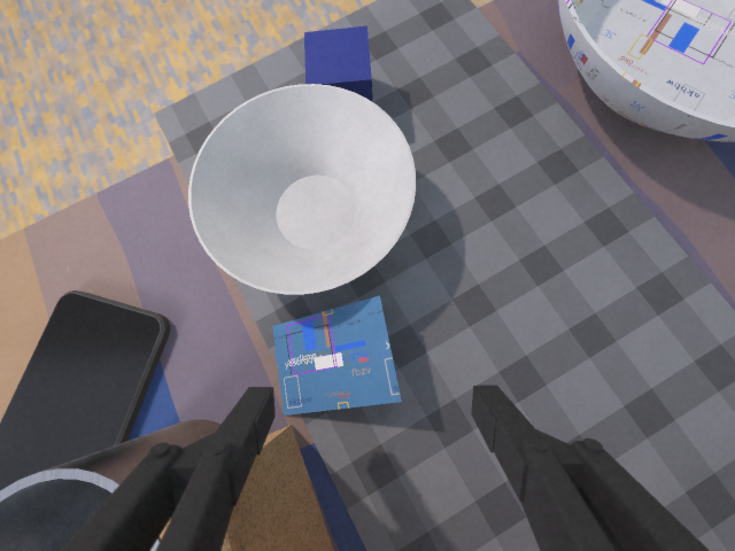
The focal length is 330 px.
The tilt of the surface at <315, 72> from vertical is 90 degrees.
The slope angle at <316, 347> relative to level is 27 degrees.
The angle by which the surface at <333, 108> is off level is 49 degrees.
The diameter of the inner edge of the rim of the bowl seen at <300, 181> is 11.1 cm.
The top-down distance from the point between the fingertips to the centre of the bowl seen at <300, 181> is 10.7 cm.
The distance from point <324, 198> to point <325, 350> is 9.1 cm.
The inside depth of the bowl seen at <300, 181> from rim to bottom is 3.7 cm.
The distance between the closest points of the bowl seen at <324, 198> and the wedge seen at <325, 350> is 1.5 cm.
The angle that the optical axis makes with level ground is 77 degrees.
